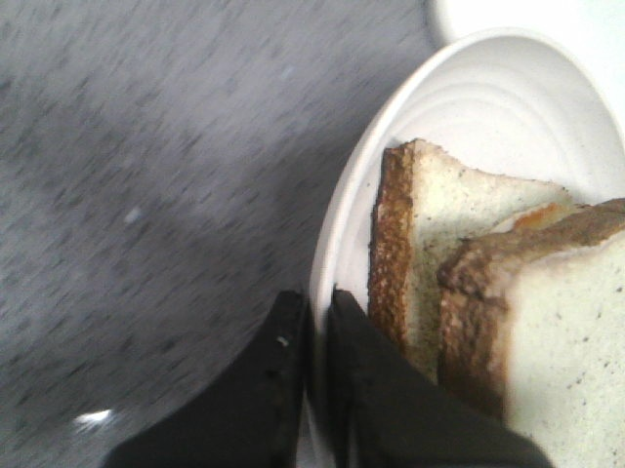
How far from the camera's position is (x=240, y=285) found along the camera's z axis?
7.42 inches

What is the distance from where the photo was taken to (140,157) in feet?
0.569

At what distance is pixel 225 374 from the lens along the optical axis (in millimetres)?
80

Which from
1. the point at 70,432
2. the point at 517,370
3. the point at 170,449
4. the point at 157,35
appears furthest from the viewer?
the point at 157,35

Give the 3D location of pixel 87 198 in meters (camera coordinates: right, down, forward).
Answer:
(-0.077, -0.005, 0.164)

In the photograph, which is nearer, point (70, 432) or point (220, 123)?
point (70, 432)

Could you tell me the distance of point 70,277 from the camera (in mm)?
161

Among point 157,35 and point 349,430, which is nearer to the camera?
point 349,430

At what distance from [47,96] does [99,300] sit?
7.1cm

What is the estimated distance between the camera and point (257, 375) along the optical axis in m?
0.080

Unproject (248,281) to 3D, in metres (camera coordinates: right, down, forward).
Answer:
(-0.026, 0.027, 0.190)

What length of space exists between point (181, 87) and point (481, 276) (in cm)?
12.8

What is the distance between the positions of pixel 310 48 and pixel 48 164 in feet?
0.379

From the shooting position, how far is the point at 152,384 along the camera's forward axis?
0.170 metres

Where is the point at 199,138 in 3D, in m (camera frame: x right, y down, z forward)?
(-0.044, -0.028, 0.185)

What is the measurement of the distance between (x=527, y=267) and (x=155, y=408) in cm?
13.2

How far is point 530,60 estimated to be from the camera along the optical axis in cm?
17.0

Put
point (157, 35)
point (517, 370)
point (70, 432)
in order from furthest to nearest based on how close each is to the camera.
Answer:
1. point (157, 35)
2. point (70, 432)
3. point (517, 370)

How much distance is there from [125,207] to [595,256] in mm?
149

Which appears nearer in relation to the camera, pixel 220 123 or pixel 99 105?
pixel 99 105

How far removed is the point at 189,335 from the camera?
0.178 meters

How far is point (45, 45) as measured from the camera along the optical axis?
0.161 m

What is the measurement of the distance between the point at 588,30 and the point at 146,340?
288 millimetres
